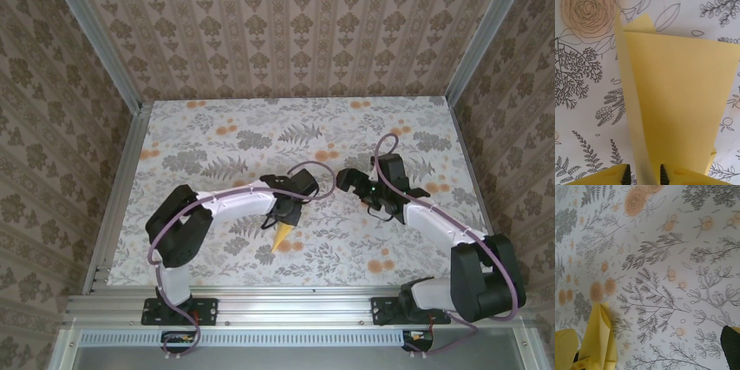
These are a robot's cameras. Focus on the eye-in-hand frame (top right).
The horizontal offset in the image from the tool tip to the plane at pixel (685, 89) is 1.0 inches to the right.
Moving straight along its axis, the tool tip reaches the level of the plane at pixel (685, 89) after 1.3 inches.
